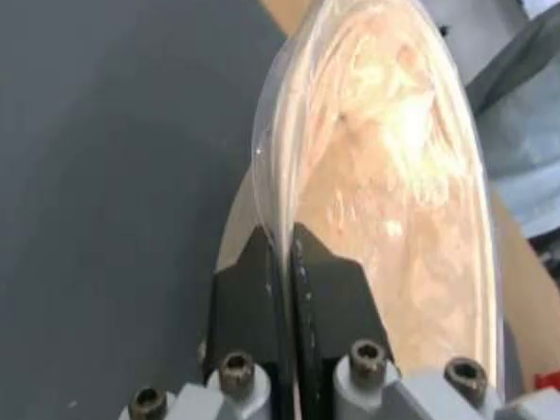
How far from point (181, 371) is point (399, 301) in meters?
0.100

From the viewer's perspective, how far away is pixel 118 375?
0.543 ft

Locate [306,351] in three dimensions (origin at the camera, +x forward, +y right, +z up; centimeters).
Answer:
(10.7, 0.6, -2.5)

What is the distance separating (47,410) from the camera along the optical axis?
142mm

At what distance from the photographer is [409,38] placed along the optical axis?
211 millimetres

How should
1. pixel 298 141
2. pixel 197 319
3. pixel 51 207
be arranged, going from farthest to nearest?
pixel 197 319 > pixel 51 207 > pixel 298 141

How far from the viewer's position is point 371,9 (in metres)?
0.194

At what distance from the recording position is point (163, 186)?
0.214m

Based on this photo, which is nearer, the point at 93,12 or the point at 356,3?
the point at 356,3

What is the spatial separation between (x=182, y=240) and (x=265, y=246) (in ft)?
0.284

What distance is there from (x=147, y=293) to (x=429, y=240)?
130mm

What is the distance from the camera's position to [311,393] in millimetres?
105

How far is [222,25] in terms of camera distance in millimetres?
303

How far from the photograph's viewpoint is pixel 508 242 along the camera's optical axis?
2.378 ft

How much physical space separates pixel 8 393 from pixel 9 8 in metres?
0.118

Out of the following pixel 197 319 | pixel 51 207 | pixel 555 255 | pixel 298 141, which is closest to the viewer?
pixel 298 141

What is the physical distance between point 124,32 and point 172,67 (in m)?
0.030

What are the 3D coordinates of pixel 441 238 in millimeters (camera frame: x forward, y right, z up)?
(223, 75, -10)

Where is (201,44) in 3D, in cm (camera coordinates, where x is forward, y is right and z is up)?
(27.8, -4.8, 7.5)

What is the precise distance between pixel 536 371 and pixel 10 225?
63.0cm

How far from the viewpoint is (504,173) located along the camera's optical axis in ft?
3.613

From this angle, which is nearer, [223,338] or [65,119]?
[223,338]

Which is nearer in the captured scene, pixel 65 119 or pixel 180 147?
pixel 65 119
